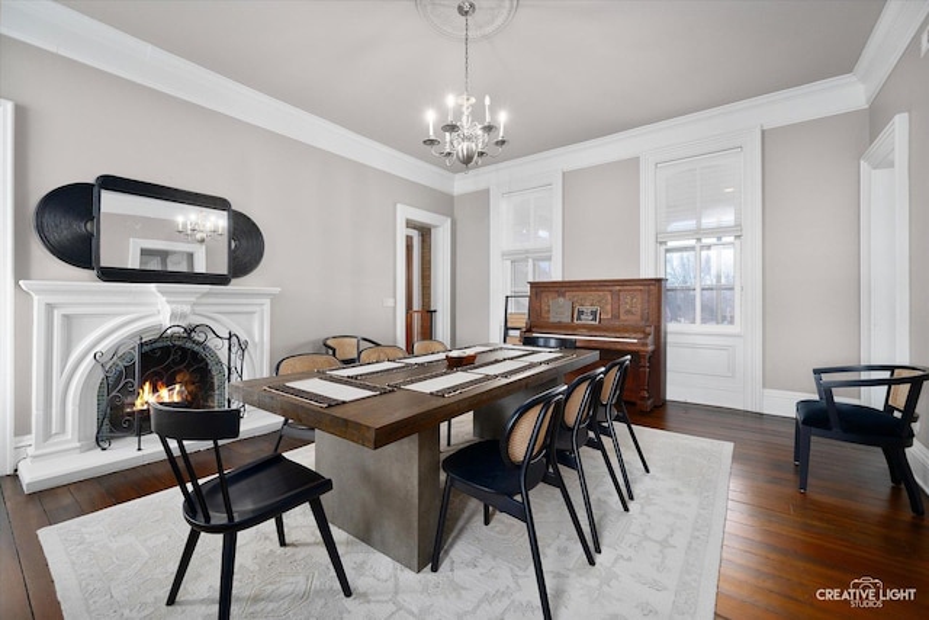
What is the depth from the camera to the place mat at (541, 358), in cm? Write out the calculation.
Edges: (518, 359), (563, 355)
Physical size across the line of sight ~ 30.7 cm
Size in the image = sqrt((563 - 518)**2 + (359 - 355)**2) = 45 px
Focal length ~ 400 px
Distance = focal length * physical size / size in the image = 400 * 30.7 / 45 = 272.9 cm
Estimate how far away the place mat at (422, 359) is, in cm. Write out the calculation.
Edges: (395, 362), (447, 354)
Physical size across the line of sight ~ 35.4 cm
Size in the image = sqrt((447 - 395)**2 + (362 - 354)**2) = 53 px
Distance = focal length * physical size / size in the image = 400 * 35.4 / 53 = 267.2 cm
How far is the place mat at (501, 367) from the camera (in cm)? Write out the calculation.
Edges: (475, 373), (532, 362)
Physical size across the line of sight ~ 33.1 cm
Size in the image = sqrt((532 - 475)**2 + (373 - 362)**2) = 58 px
Distance = focal length * physical size / size in the image = 400 * 33.1 / 58 = 228.3 cm
